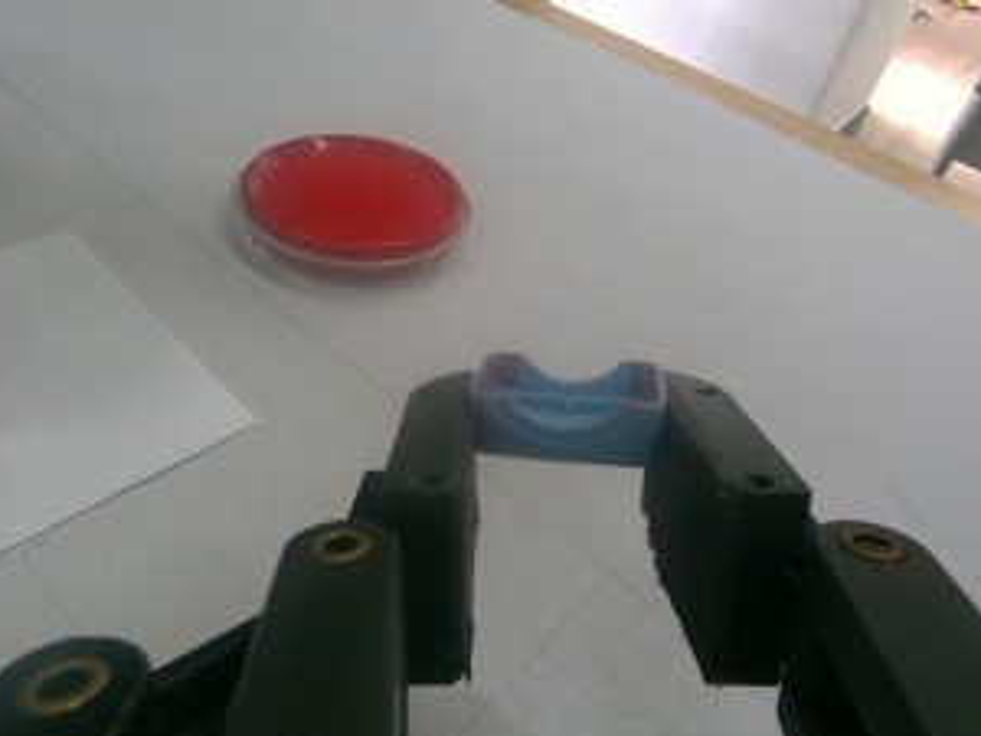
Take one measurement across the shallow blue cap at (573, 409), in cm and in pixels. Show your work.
Physical size ~ 2.3 cm
Edges: (471, 404), (663, 415)
Size in pixels = sqrt((663 - 471)**2 + (415 - 404)**2) = 192 px
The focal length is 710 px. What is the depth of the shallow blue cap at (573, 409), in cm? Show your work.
Distance = focal length * physical size / size in pixels = 710 * 2.3 / 192 = 8.5 cm
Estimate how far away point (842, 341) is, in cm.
25.6
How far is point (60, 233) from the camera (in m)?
0.224
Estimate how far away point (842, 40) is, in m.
1.451
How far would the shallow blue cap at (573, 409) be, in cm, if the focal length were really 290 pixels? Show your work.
Distance = focal length * physical size / size in pixels = 290 * 2.3 / 192 = 3.5 cm
